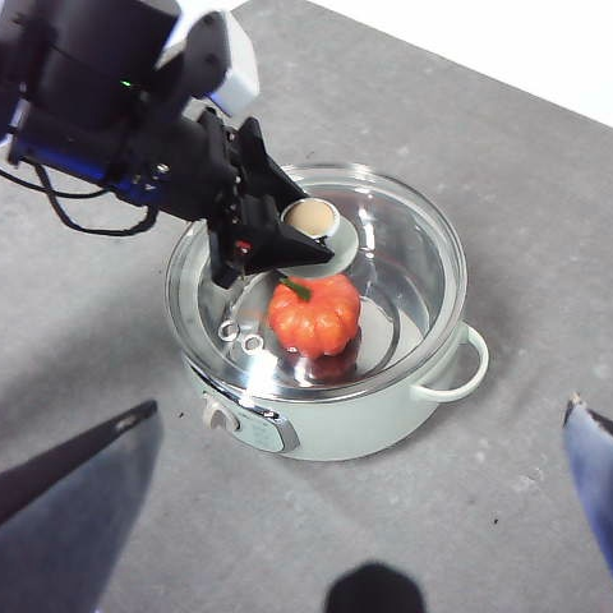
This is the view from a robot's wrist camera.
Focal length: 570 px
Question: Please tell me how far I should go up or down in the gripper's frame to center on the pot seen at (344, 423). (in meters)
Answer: For the arm to point straight at the pot seen at (344, 423), its up/down shift in the gripper's frame is 0.167 m down.

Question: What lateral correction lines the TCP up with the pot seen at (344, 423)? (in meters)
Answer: The left-right offset of the pot seen at (344, 423) with respect to the end effector is 0.015 m to the left.

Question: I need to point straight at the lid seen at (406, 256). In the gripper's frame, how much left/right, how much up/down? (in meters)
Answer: The in-plane displacement from the gripper axis to the lid seen at (406, 256) amounts to 0.040 m to the right and 0.079 m down.

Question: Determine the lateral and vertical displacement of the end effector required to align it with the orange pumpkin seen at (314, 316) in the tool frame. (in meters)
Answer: In the gripper's own frame, pointing the fingers straight at the orange pumpkin seen at (314, 316) calls for a shift of 0.041 m to the left and 0.111 m down.

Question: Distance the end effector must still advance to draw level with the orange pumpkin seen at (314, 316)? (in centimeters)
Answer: To be level with the orange pumpkin seen at (314, 316), the gripper must still advance 33.0 cm.

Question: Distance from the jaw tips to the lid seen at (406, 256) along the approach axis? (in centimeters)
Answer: The lid seen at (406, 256) lies ahead of the gripper tips, along the gripper axis, by 40.1 cm.

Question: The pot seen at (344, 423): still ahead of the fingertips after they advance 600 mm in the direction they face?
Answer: No

